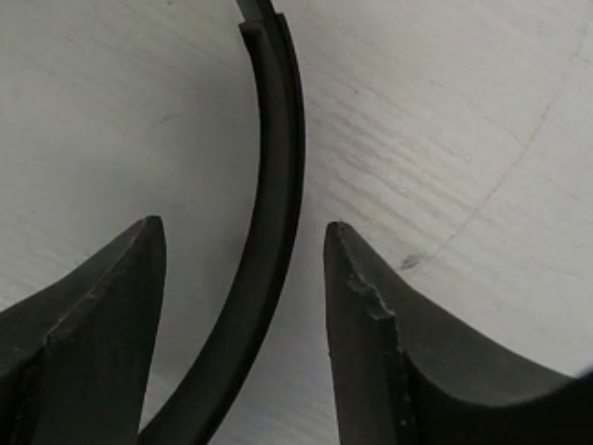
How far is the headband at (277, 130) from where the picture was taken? approx. 156 mm
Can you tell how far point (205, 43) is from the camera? approx. 161 mm
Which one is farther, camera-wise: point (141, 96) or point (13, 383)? point (141, 96)
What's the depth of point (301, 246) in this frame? approx. 170 mm
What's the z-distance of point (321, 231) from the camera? approx. 170 mm
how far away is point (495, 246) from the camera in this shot approx. 174 mm
